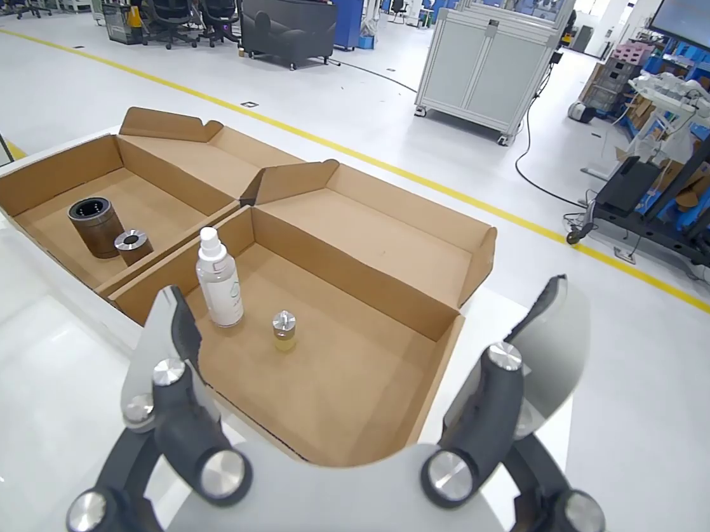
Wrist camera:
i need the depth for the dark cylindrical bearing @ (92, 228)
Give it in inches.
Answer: The depth is 15.1 in.
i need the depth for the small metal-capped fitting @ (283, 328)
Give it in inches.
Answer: The depth is 13.3 in.
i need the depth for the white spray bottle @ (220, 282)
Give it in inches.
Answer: The depth is 12.6 in.
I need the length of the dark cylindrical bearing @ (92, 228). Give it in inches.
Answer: Probably 3.4 in.
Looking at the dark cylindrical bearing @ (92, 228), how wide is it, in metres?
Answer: I'd say 0.053 m.
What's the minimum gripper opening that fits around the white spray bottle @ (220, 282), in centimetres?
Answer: Just about 4.0 cm.
